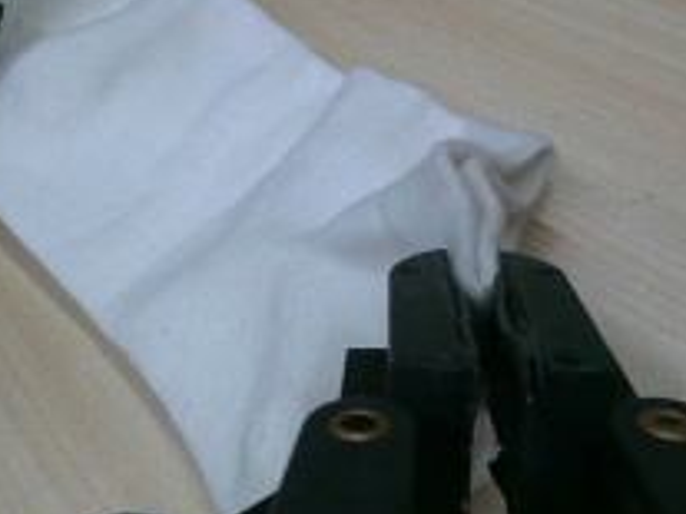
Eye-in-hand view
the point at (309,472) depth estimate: 6.3 cm
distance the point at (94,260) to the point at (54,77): 5.2 cm
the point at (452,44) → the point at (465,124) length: 4.2 cm
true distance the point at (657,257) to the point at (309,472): 9.7 cm
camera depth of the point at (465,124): 14.3 cm
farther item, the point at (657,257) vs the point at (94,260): the point at (94,260)
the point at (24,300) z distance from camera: 17.3 cm
